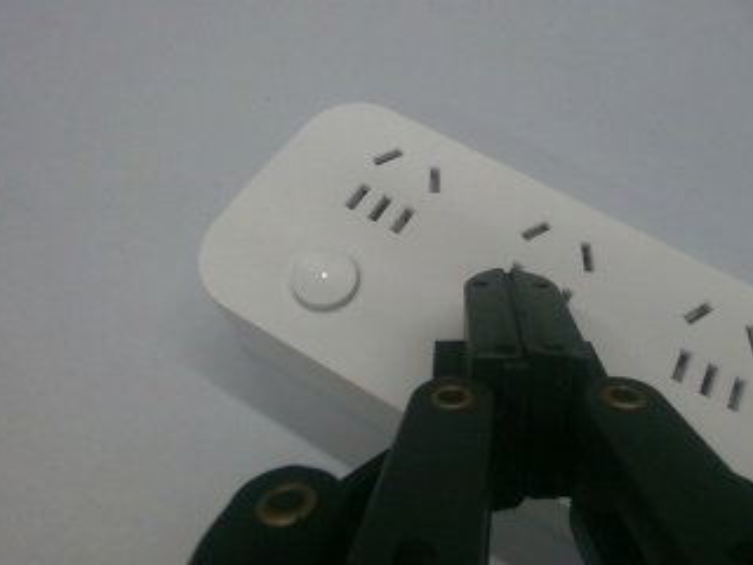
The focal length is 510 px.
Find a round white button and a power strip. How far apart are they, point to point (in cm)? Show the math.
Round white button: at (325, 281), depth ≈ 11.3 cm
Power strip: at (445, 236), depth ≈ 12.2 cm
Difference across the image ≈ 2.8 cm
Depth difference = 12.2 - 11.3 = 0.9 cm
Straight-line distance = √(difference across the image² + depth difference²) = √(2.8² + 0.9²) = 2.9 cm
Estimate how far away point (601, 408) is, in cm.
6.9
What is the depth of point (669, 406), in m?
0.069
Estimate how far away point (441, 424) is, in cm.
6.6
